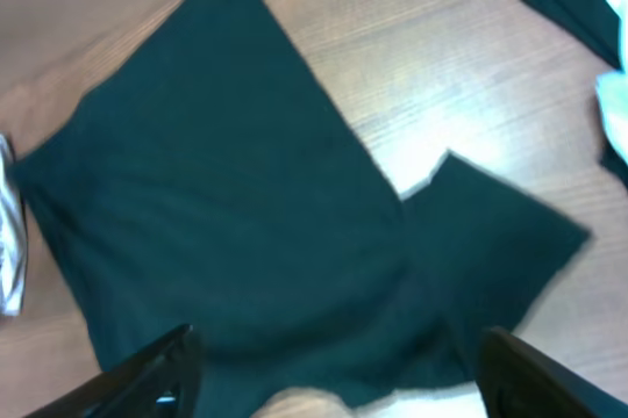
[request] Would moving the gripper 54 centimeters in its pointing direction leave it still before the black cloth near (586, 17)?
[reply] no
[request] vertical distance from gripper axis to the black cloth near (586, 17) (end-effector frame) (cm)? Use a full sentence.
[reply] To bring the jaws onto the black cloth near (586, 17) vertically in the wrist view, the gripper should travel 8.7 centimeters up.
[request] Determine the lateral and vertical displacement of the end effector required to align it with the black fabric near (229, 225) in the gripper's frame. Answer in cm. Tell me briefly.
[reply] It's 13.7 centimeters to the left and 14.3 centimeters down.
